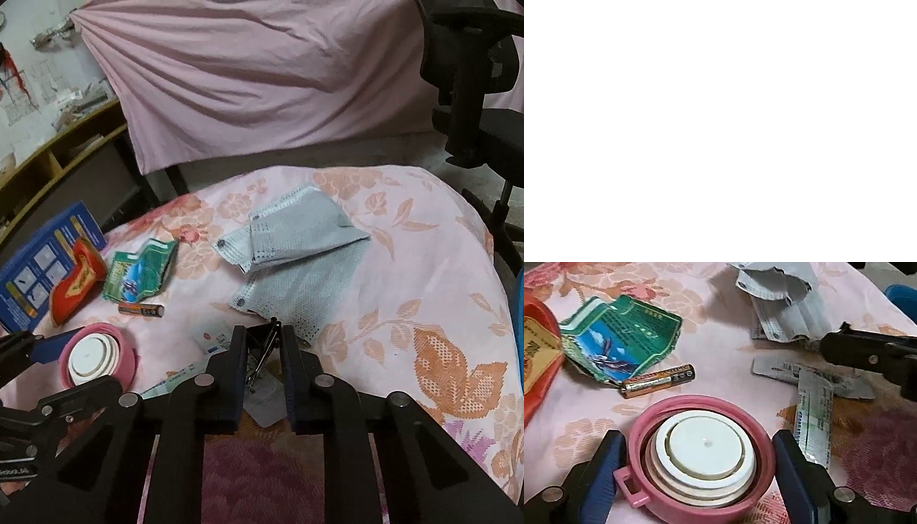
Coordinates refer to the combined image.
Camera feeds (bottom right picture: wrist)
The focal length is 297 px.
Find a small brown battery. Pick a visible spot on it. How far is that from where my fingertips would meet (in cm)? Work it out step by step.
Where the fingertips would meet: at (695, 438), depth ≈ 13.1 cm
Small brown battery: at (658, 381), depth ≈ 15.8 cm
Forward = object depth - fingertip depth = 15.8 - 13.1 = 2.7 cm
Right of the fingertips ≈ -2.0 cm
Down from the fingertips ≈ -2.4 cm
Total distance = sqrt(forward^2 + right^2 + down^2) = sqrt(2.7^2 + (-2.0)^2 + (-2.4)^2) = 4.1 cm
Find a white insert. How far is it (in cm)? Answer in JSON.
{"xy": [701, 460], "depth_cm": 10.2}
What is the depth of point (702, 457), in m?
0.103
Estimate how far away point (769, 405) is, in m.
0.157
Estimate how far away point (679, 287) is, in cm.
22.6
